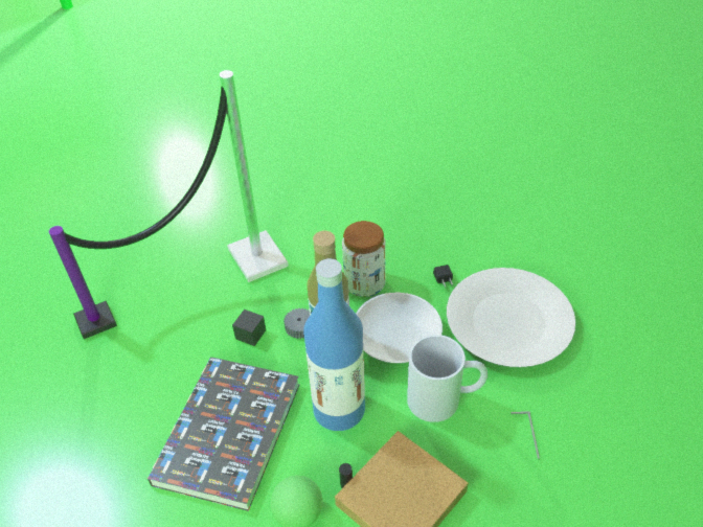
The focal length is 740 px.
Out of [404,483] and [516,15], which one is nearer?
[404,483]

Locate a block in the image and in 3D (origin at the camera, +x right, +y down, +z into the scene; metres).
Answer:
(249, 327), at (-0.157, 0.100, 1.151)

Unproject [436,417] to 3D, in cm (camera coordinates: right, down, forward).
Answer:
(12.3, 22.2, 105.7)

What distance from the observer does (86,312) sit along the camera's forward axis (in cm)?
118.1

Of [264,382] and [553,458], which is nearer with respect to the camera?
[553,458]

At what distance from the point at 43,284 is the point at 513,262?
31.64 inches

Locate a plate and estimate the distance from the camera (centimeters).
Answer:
(511, 317), 119.0 centimeters

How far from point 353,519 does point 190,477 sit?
223mm

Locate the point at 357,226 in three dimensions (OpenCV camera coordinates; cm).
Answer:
(1.0, -5.9, 118.3)

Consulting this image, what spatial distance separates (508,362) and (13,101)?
4.033 ft

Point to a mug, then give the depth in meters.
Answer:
[438,391], 1.009 meters

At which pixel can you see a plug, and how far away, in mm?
[443, 274], 1239 mm

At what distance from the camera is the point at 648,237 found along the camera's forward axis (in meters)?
1.31

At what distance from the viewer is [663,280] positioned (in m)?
1.24

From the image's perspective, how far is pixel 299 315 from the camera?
46.75 inches

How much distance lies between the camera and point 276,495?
936mm

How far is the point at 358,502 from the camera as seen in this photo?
957mm

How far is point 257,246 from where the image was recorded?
4.168 feet

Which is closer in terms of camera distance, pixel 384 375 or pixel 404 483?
pixel 404 483

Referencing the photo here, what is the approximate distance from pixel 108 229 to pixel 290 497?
0.67 meters

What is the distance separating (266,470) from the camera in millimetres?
1023
